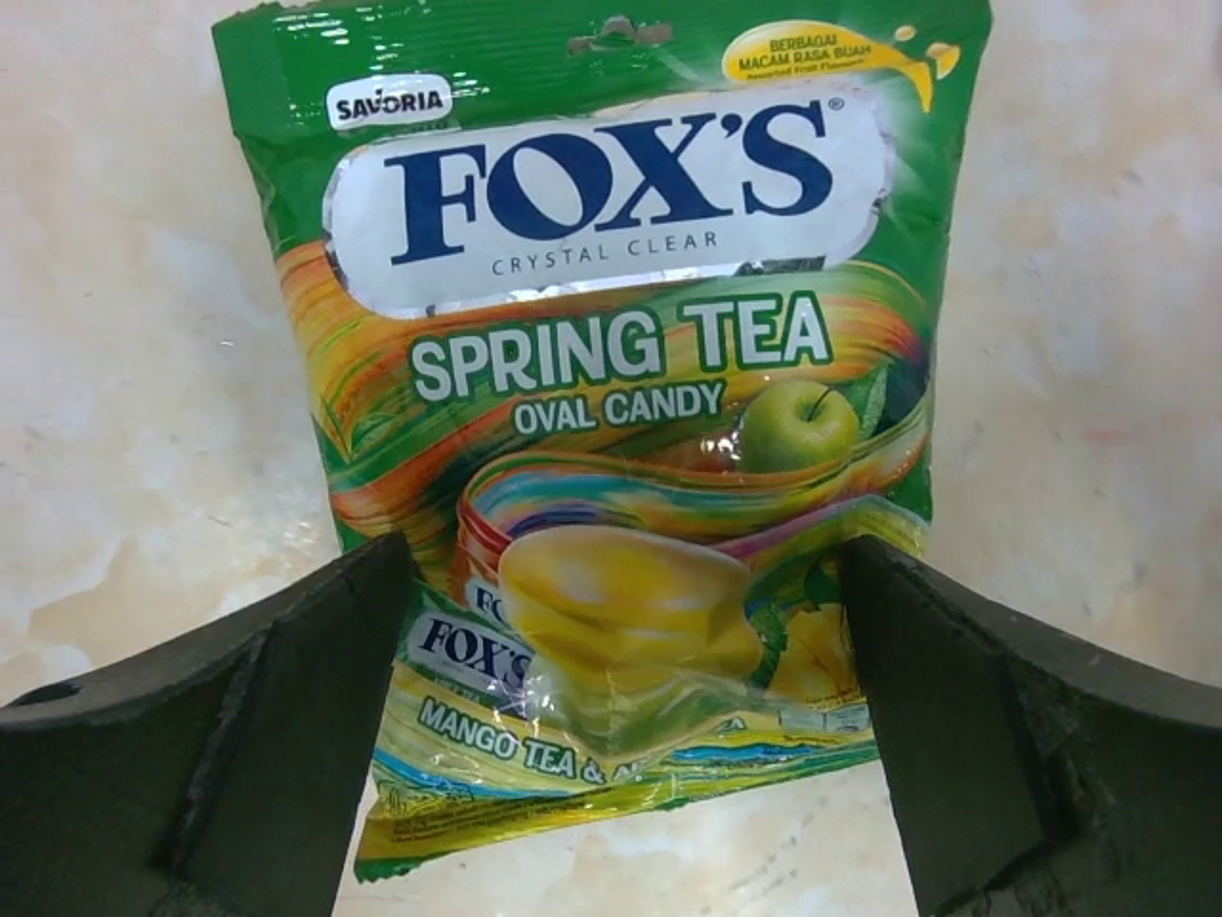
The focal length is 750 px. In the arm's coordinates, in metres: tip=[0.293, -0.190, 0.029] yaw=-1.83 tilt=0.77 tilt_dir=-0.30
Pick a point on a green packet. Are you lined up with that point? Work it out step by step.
Green packet: pixel (613, 266)
Where the gripper would land if lowered straight down: (625, 555)
Error right in the picture ≈ -0.003 m
Error up in the picture ≈ 0.053 m
Picture right, in the arm's axes = (cos(yaw), sin(yaw)) = (cos(-1.83), sin(-1.83)) = (-0.256, -0.967)
Picture up, in the arm's axes = (-sin(yaw), cos(yaw)) = (0.967, -0.256)
Move = error right × picture right + error up × picture up = -0.003 × (-0.256, -0.967) + 0.053 × (0.967, -0.256) = (0.052, -0.011) m
Target = tip + move = (0.293, -0.190) + (0.052, -0.011) = (0.345, -0.201) m
Length of the move = √(0.052² + (-0.011)²) = 0.053 m
Lined up (within 0.02 m)? 0.053 ≥ 0.02, so no
